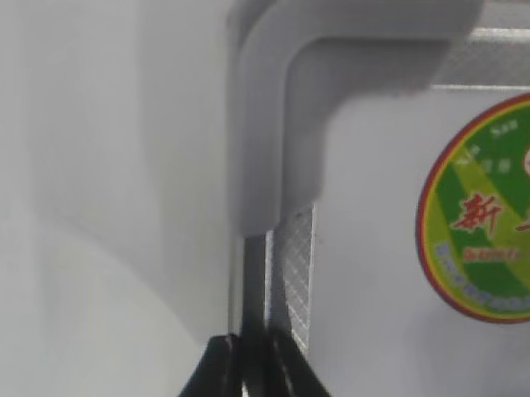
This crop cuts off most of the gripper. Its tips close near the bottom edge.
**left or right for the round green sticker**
For the round green sticker, it's right.

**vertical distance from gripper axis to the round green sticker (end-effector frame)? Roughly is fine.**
4cm up.

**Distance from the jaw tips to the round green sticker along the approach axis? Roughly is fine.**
I'd say 2cm.

